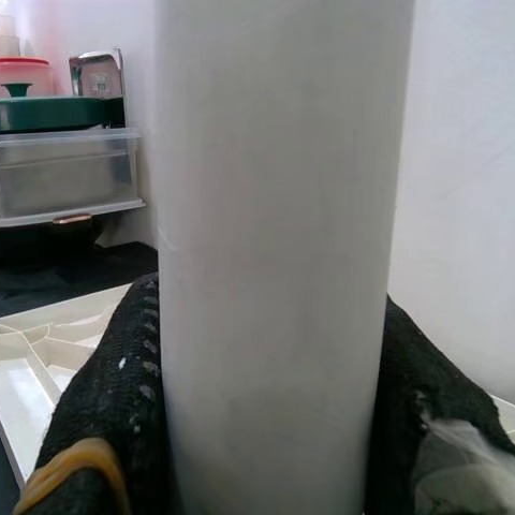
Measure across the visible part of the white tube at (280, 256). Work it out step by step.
True size ≈ 3.1 cm
Endpoints: (160, 254), (387, 259)
Size in pixels = √((387 - 160)² + (259 - 254)²) = 227 px
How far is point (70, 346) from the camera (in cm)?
35.9
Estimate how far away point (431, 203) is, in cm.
35.7
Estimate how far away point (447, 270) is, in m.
0.354
